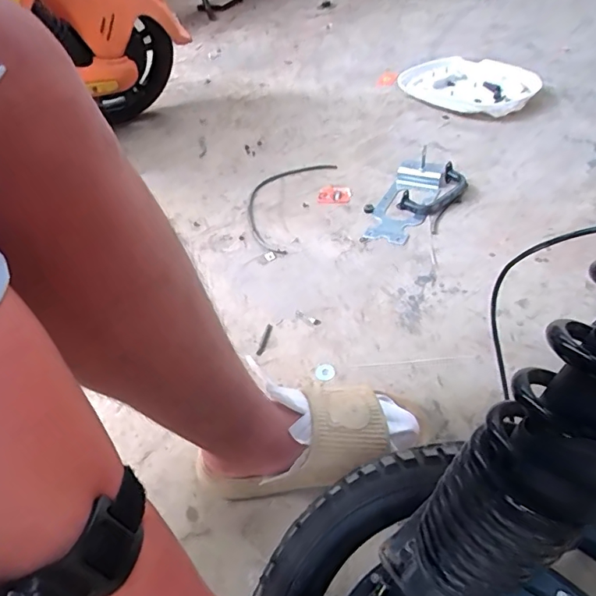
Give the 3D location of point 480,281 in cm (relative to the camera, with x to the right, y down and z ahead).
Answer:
(29.8, -2.7, 78.4)

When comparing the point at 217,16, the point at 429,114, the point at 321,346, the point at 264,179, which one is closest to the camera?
the point at 321,346

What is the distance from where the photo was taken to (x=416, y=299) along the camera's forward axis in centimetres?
78.5

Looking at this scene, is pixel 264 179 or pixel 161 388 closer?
pixel 161 388

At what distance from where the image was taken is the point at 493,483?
0.171 meters

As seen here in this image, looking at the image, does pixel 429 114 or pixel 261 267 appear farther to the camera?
pixel 429 114

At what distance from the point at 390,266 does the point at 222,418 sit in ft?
1.610

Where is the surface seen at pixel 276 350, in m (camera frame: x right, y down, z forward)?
(-0.033, 0.080, 0.731)

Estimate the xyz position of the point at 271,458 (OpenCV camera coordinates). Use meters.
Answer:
(-0.028, 0.166, 0.495)

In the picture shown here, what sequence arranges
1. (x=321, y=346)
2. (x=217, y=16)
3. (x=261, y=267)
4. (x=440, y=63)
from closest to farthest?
(x=321, y=346), (x=261, y=267), (x=440, y=63), (x=217, y=16)

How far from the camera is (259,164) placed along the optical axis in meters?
1.157

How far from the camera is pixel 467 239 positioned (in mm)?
883

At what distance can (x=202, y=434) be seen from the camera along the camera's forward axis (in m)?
0.457

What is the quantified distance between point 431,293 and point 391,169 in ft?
1.250

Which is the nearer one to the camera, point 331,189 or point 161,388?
point 161,388

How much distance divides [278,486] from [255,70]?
142.0cm

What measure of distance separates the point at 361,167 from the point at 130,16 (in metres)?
0.675

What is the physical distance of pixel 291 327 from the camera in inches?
30.12

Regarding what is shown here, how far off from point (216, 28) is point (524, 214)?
5.564 ft

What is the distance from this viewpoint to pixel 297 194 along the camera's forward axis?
40.72 inches

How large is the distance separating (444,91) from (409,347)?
858 millimetres

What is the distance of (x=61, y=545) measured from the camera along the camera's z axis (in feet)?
0.720

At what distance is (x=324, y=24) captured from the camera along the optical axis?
1.855 metres
